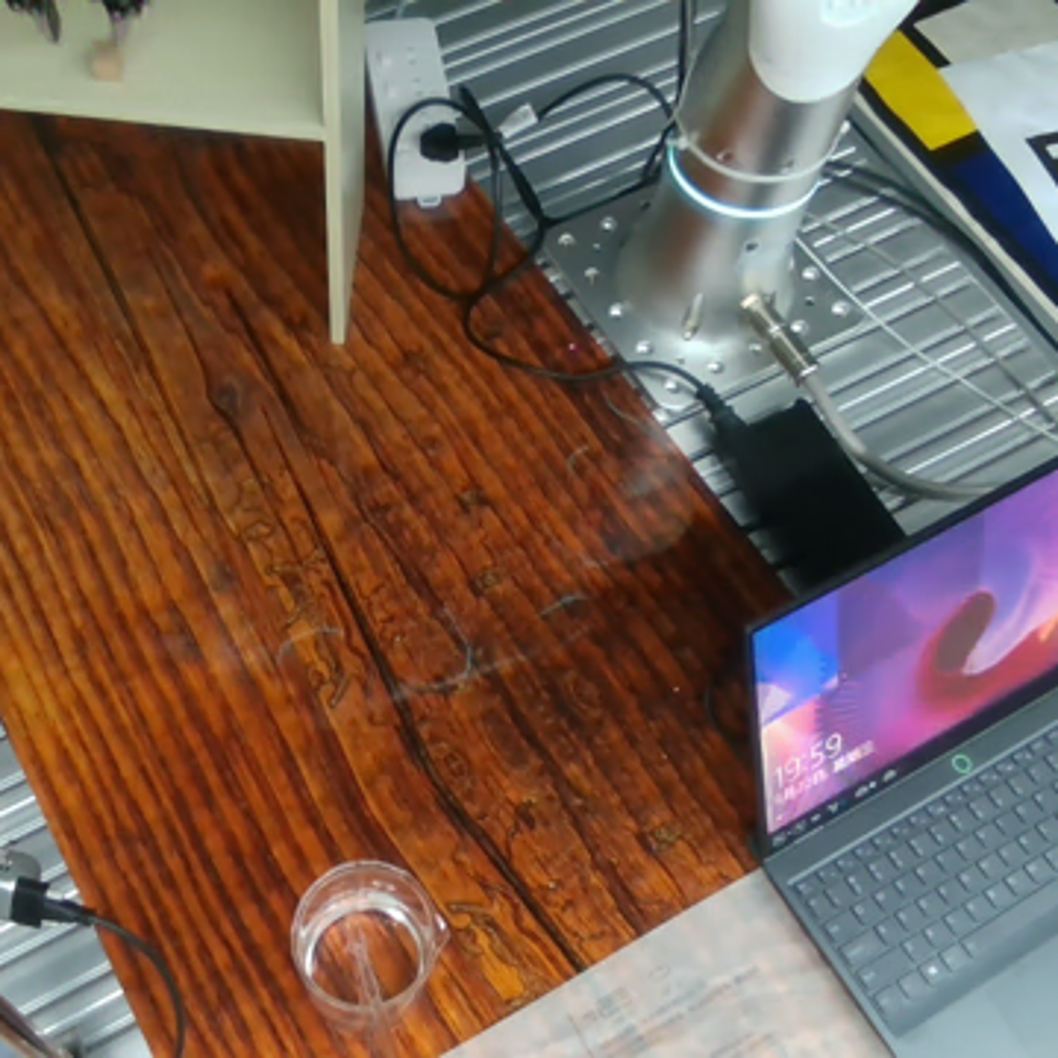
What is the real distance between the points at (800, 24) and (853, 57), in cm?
6.3
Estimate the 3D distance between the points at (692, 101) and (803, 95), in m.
0.096
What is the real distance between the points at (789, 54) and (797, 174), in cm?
13.4
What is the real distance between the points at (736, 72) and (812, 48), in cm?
6.3
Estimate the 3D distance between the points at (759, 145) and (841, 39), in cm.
10.8
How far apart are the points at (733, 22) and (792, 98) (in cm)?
6.9
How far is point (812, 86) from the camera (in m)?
0.961
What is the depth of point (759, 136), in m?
1.006
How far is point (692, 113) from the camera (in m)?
1.041
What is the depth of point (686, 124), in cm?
105.6
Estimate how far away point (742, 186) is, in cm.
105.3
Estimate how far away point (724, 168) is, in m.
1.045
